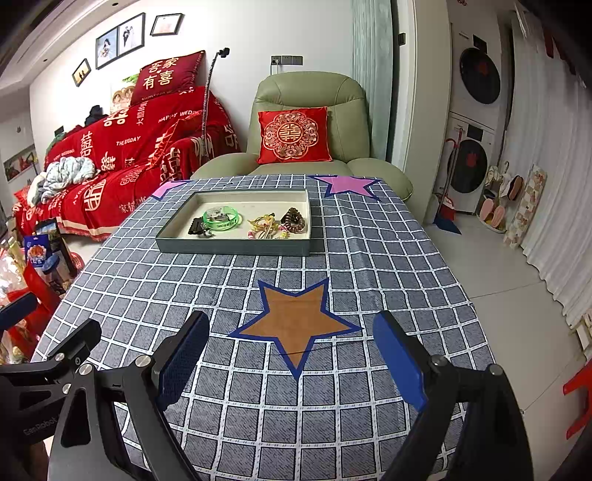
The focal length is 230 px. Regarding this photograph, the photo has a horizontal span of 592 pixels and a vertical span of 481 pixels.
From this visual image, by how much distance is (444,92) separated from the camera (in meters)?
0.857

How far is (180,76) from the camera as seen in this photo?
1238mm

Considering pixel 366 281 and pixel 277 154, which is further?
pixel 277 154

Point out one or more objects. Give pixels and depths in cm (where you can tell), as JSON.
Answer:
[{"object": "grey tray", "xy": [229, 246], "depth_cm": 38.2}, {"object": "green armchair", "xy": [348, 129], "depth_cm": 122.0}, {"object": "brown coil hair tie", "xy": [293, 219]}, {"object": "black clip", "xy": [195, 225], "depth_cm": 44.7}, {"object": "green bangle", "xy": [221, 218]}]

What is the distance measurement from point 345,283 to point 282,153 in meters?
1.018

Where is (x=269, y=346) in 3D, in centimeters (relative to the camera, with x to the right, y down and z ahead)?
(-2.5, 11.4, 25.9)

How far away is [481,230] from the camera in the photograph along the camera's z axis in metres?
1.538

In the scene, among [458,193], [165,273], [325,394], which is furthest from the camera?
[458,193]

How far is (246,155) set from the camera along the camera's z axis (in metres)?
1.189

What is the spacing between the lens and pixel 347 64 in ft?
4.538

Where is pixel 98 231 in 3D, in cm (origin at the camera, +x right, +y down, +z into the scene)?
(-142.1, -16.1, 123.7)

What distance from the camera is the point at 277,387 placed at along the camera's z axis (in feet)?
0.711

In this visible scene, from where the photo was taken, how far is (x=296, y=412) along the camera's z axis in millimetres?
194

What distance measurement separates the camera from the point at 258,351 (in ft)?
0.831

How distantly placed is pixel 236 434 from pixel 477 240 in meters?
2.056

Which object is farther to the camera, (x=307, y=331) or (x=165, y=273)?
(x=165, y=273)

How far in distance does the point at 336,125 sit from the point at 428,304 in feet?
4.101

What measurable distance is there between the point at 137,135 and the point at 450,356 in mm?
2220
